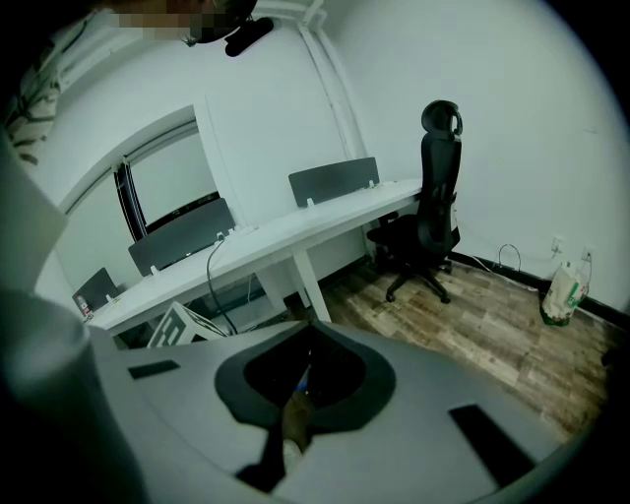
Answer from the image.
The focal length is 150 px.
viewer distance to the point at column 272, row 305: 49.1 inches
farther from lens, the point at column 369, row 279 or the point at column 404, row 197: the point at column 369, row 279
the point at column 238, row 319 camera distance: 46.5 inches
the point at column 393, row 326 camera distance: 31.8 inches
